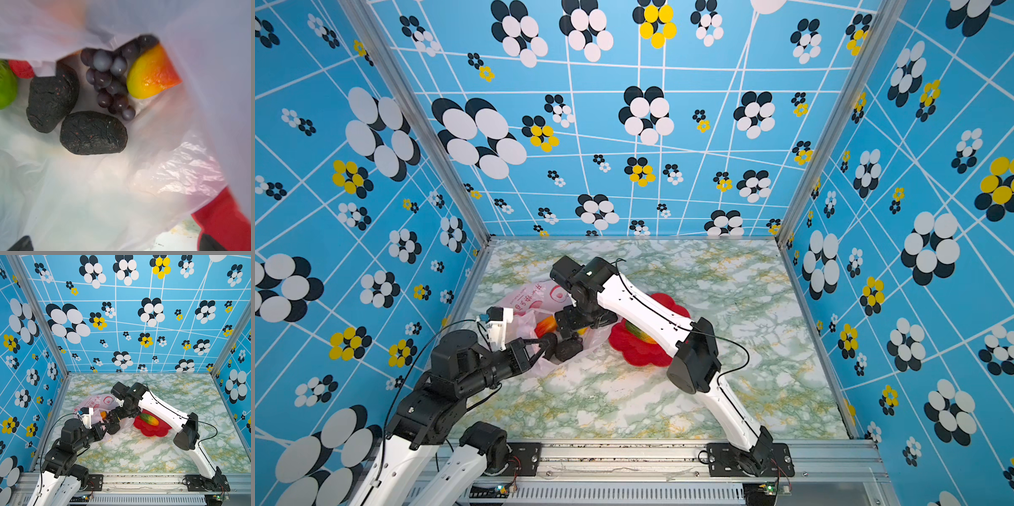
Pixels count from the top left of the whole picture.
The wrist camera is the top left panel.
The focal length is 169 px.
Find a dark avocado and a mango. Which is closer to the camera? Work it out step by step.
Dark avocado: pixel (53, 100), depth ~ 18.7 cm
Mango: pixel (150, 76), depth ~ 16.5 cm
Depths: 16.5 < 18.7
Answer: mango
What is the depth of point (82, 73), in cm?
21.9
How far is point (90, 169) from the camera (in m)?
0.255
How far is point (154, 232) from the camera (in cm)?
25.8
